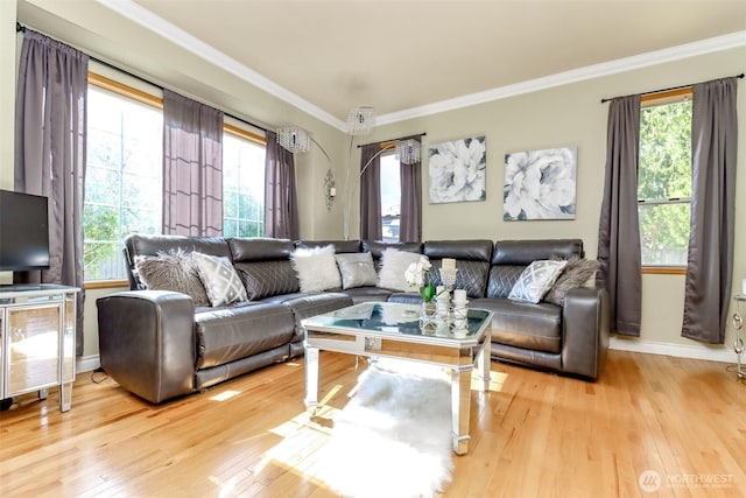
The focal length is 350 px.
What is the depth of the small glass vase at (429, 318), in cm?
206.9
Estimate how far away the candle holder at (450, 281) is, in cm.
211.7
